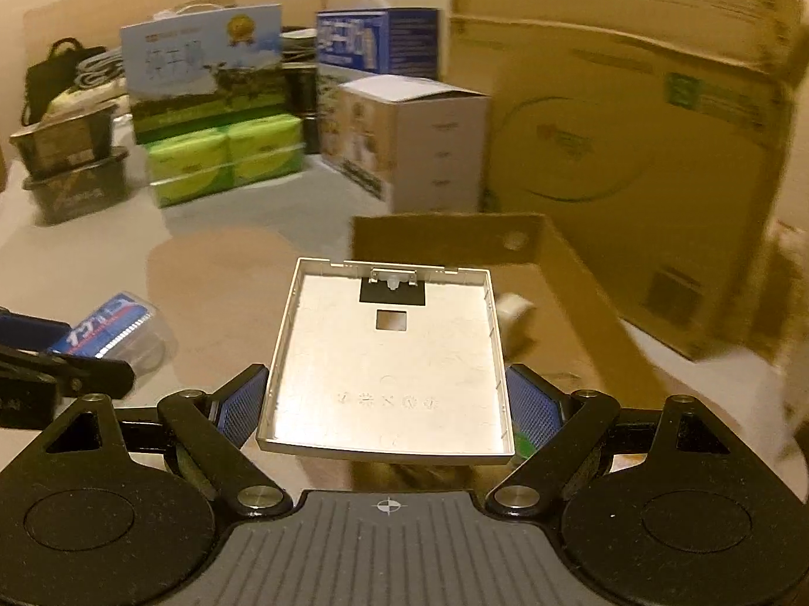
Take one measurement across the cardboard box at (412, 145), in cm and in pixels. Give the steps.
Real size ≈ 18.0 cm
Edges: (336, 136), (483, 154)
Apparent size = sqrt((483 - 336)^2 + (154 - 136)^2) = 148 px
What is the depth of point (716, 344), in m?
0.363
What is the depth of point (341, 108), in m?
0.505
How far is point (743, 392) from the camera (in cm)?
30.5
